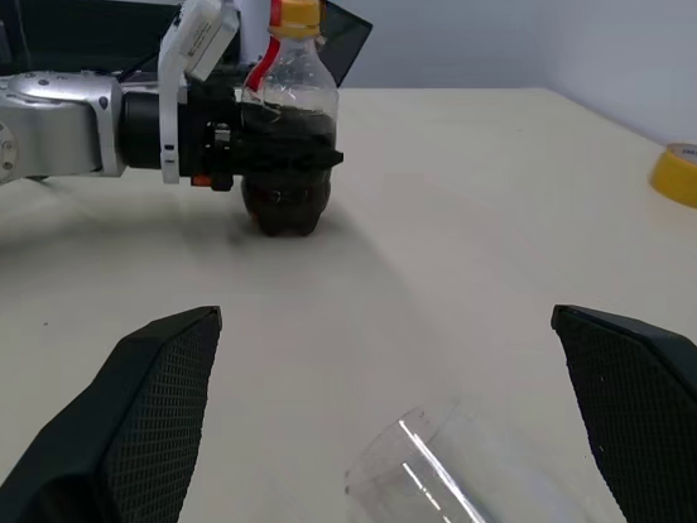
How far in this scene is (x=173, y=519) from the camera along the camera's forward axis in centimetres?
7.5

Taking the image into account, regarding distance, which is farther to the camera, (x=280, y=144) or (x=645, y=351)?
(x=280, y=144)

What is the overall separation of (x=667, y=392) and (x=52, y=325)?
301mm

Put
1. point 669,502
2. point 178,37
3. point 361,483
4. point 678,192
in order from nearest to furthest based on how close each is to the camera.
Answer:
point 669,502 → point 361,483 → point 178,37 → point 678,192

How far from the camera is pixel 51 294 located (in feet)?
0.981

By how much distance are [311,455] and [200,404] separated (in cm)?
15.9

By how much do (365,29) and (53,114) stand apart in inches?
27.46

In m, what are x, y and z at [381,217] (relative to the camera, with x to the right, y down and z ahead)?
(0.029, -0.038, 0.437)

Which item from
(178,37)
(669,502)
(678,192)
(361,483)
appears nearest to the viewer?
(669,502)

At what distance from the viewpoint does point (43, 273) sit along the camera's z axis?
1.027 feet

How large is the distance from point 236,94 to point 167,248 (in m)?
0.118

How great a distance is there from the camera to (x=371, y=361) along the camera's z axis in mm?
292

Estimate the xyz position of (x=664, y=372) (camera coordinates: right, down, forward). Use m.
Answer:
(0.045, 0.016, 0.071)

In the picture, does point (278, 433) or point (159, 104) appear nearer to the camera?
point (278, 433)

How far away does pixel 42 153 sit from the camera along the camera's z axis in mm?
299

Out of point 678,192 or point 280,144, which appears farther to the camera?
point 678,192

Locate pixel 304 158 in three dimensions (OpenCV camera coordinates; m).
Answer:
(-0.030, -0.071, 0.343)

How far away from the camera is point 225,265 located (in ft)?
1.134

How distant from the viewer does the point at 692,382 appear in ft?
0.223

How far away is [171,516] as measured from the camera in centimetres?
7.3

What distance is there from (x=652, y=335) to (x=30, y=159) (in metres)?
0.336

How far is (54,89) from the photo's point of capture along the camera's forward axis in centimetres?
29.6

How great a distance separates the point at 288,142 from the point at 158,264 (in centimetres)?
12.1
